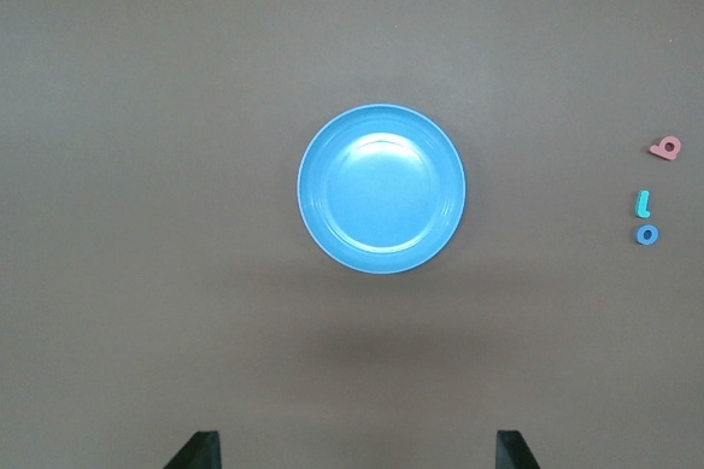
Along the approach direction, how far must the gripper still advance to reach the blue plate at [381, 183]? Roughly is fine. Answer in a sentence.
For the fingertips to be even with the blue plate at [381, 183], the arm must advance 41 cm.
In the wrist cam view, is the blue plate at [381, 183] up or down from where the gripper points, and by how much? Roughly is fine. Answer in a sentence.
Aligning the fingers with the blue plate at [381, 183], as seen in the wrist camera, takes a vertical move of 12 cm up.
